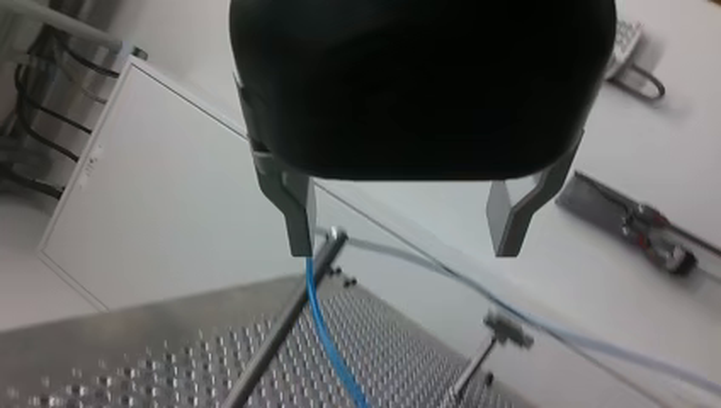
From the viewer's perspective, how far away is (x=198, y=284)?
1438 mm

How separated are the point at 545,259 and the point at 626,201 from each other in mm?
245

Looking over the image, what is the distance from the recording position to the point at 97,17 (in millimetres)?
1873

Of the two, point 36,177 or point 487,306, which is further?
point 36,177

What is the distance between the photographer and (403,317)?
0.768 meters

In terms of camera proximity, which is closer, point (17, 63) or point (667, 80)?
point (667, 80)

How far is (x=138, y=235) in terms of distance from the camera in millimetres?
1509

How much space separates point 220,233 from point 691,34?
1.299 metres

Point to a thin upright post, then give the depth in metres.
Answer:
[281,332], 0.309 metres

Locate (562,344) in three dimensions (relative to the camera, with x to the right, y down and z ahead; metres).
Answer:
(0.422, 0.268, 1.120)

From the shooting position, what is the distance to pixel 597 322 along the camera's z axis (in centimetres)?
133.0

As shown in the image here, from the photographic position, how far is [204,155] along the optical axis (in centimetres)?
143.8

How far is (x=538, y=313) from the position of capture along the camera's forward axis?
4.020ft

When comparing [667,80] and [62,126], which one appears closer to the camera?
[667,80]

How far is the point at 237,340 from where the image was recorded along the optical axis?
446mm

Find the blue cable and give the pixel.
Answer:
(329, 349)

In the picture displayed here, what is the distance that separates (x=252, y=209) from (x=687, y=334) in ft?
3.732

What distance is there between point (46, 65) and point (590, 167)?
69.62 inches

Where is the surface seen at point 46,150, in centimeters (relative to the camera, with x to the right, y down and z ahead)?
(-116.1, -25.4, 188.3)
